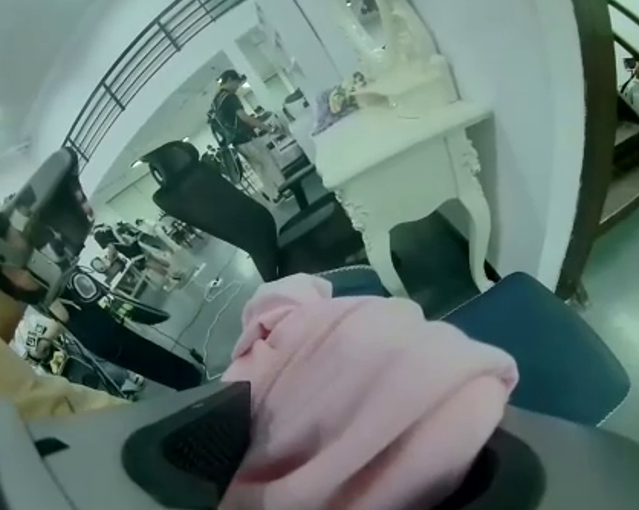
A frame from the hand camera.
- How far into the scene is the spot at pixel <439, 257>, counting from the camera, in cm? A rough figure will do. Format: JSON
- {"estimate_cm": 108}
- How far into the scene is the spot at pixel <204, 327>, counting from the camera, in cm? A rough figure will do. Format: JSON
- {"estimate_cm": 222}
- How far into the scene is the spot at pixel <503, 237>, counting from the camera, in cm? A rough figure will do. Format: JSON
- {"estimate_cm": 66}
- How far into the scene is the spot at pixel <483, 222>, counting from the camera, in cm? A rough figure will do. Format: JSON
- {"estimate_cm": 64}
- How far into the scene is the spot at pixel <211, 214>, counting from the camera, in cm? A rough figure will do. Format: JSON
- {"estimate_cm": 88}
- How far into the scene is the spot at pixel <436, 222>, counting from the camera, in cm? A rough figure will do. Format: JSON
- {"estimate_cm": 124}
